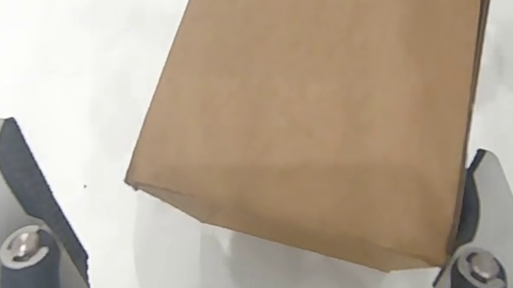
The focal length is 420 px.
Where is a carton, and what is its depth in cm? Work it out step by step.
Location: (318, 100)
Opposite edges: (179, 26), (472, 106)
Apparent size = √((472 − 179)² + (106 − 26)²) = 304 px
Actual size ≈ 7.9 cm
Depth = focal length × actual size / apparent size = 420 × 7.9 / 304 = 10.9 cm
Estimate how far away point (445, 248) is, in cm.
9.3
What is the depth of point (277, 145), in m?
0.099
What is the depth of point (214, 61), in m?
0.107
